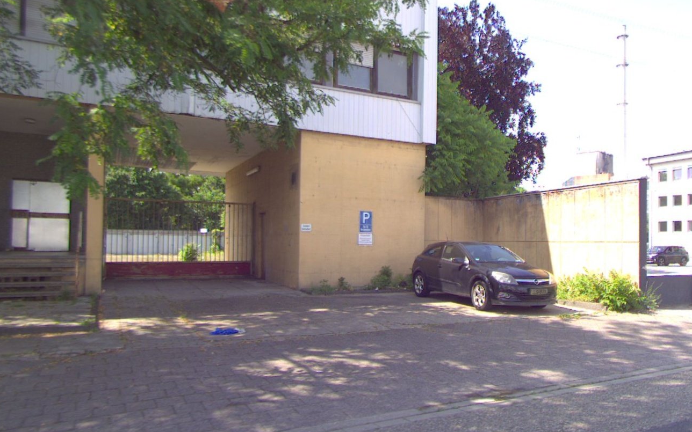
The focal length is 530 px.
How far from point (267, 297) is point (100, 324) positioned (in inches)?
176

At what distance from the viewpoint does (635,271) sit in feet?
36.9

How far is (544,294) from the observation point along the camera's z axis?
10.5 m

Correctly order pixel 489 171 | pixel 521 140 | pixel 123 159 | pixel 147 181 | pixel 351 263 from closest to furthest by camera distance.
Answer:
pixel 123 159
pixel 351 263
pixel 489 171
pixel 521 140
pixel 147 181

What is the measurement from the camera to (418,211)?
52.1 feet

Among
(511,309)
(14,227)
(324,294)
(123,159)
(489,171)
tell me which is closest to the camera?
(123,159)

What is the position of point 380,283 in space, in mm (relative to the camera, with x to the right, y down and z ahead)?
(964, 1761, 14415)

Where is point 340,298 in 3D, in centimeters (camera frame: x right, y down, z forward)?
(-10, 189, 1264)

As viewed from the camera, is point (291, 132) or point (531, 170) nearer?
point (291, 132)

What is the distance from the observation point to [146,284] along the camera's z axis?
15.0m

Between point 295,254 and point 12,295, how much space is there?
6189mm

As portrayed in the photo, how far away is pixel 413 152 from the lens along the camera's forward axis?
15948 mm

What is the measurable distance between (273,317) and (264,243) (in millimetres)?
7742

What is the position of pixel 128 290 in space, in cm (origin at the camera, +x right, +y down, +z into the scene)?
(-533, 178, 1362)

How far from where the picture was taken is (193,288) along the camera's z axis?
14376mm

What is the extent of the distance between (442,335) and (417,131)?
849cm

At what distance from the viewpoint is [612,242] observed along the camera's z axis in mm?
11794

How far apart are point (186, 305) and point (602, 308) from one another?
29.0 feet

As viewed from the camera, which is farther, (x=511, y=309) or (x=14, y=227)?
(x=14, y=227)

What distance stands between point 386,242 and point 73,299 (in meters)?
7.98

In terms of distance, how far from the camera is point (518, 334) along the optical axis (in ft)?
27.7

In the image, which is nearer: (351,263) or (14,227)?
(351,263)

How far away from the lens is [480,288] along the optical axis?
1053cm
